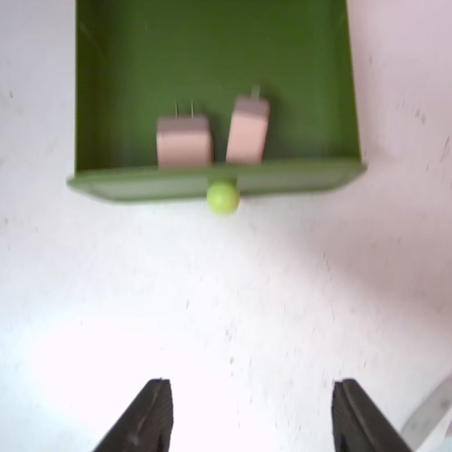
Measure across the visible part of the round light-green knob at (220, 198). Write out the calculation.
True size ≈ 2.3 cm
Edge pixels: (208, 204), (238, 191)
Apparent size = √((238 − 208)² + (204 − 191)²) = 33 px
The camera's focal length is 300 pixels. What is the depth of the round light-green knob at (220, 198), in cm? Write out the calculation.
Depth = focal length × true size ÷ apparent size = 300 × 2.3 ÷ 33 = 20.9 cm
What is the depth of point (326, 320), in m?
0.241
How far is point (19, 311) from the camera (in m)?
0.233
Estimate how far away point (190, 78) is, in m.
0.254
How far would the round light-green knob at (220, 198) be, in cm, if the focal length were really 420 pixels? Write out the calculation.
Depth = focal length × true size ÷ apparent size = 420 × 2.3 ÷ 33 = 29.3 cm
